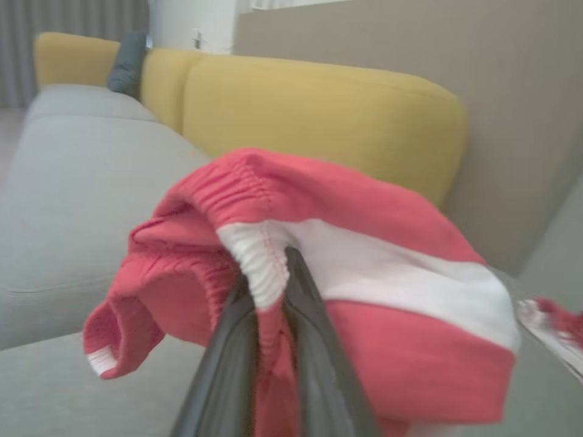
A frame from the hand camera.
### What's the range from the camera to the surface at (574, 262)? Measure in inches. No need to be exact.
roughly 26 inches

### Estimate the distance between the camera and the surface at (51, 119). Measure in inches. No need to be exact.
roughly 39 inches

### How distant is the surface at (302, 98) from the surface at (212, 76)? Measure in inches. No need to be exact.
roughly 22 inches

### I'd like to know the distance between the surface at (51, 119) and the surface at (574, 262). Measure in inches. No need to be exact.
roughly 62 inches

### Out of the surface at (471, 98) and the surface at (20, 113), which is closer in?
the surface at (471, 98)

### closer one? the surface at (28, 323) / the surface at (302, 98)
the surface at (28, 323)

### What's the straight distance from the surface at (28, 323) over to the surface at (471, 98)? Measure in inches. No need to be exact.
roughly 36 inches

### Determine whether the surface at (212, 76) is positioned at a distance of less than 30 inches from the camera.
nope

